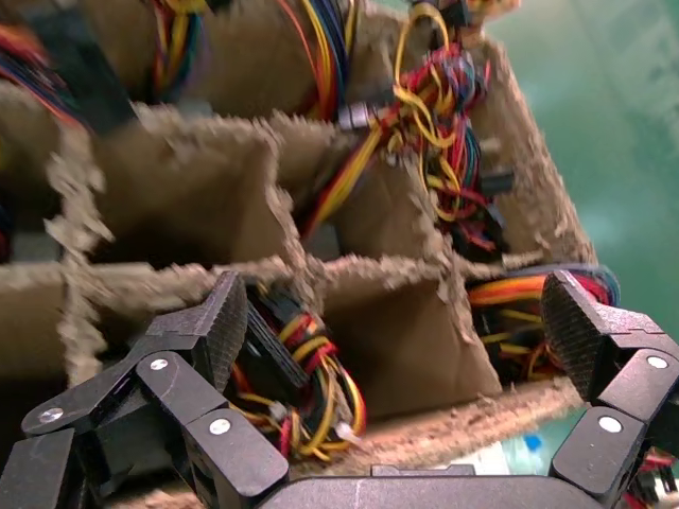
**Tell me which of pixel 208,129 and pixel 378,449 is more distant from the lens.**
pixel 208,129

**Which is closer to where the photo was taken from, pixel 149,67 or pixel 588,362?**
pixel 588,362

**Between pixel 608,337 and pixel 138,325, which is at greater depth?**
pixel 138,325

**What's the distance to pixel 151,306 from the camera position? Measure in centimetres.**
19.3

**Let me check the distance from pixel 208,129 to pixel 378,449. Measure in centimetres.**
17.1

